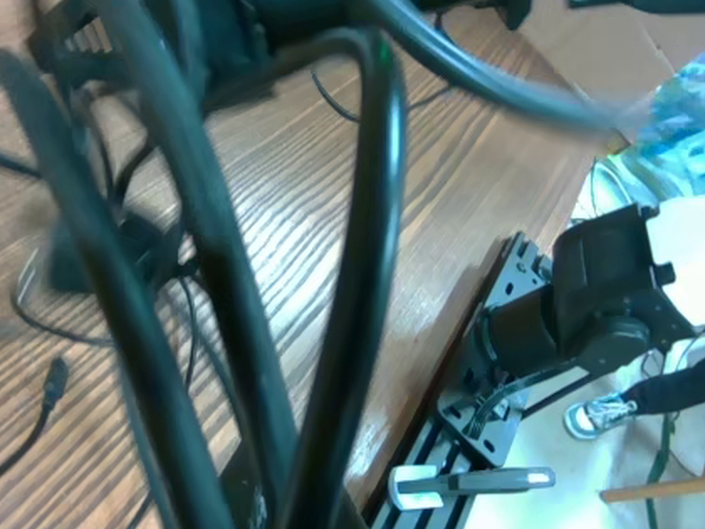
The distance between the camera and the surface at 581,511 comes out to 167 centimeters.
The depth of the surface at 643,509 is 181 centimeters.
Along the camera's viewing axis, the surface at 259,104 is 44 centimeters out.
